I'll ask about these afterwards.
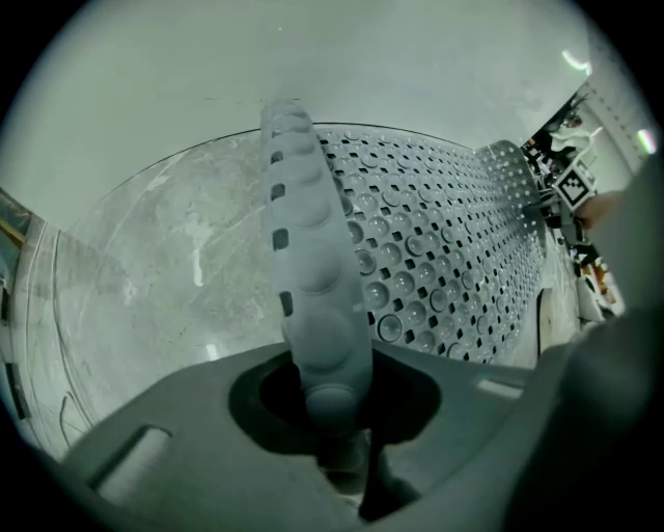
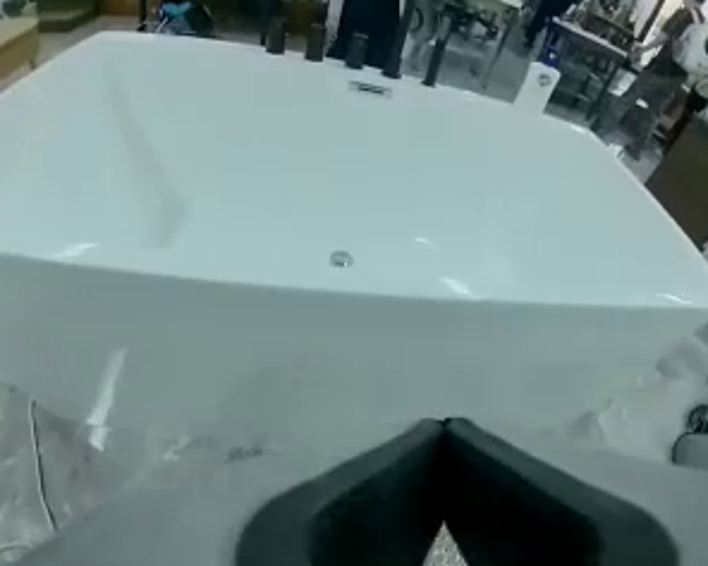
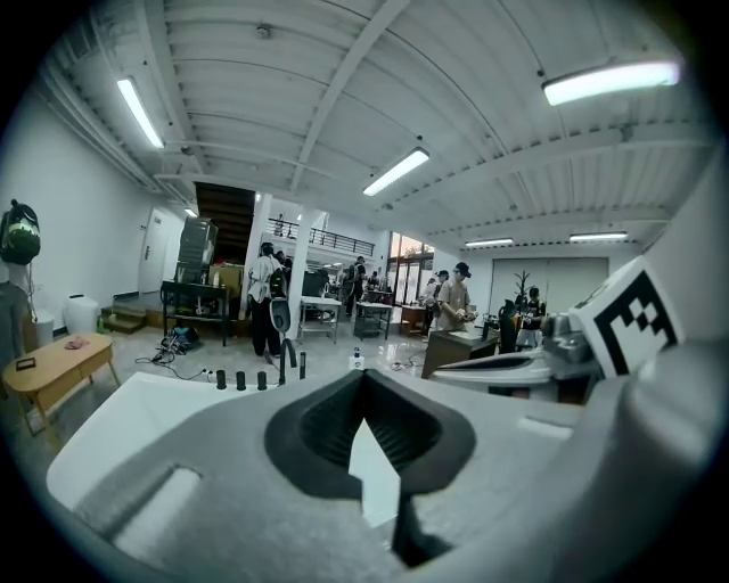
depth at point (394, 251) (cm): 495.3
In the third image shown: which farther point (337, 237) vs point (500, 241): point (337, 237)
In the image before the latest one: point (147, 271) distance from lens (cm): 35.3
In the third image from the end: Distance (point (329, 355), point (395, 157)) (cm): 22.9
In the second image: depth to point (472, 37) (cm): 279.4
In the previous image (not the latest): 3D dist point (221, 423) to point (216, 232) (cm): 45.9
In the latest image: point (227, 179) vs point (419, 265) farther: point (419, 265)
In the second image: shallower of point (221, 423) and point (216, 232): point (221, 423)
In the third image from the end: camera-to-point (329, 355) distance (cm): 6.5
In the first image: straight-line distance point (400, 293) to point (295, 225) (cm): 9.5
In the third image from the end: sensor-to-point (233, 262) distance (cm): 10.8
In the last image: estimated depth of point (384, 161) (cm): 201.4
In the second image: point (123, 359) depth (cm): 50.3
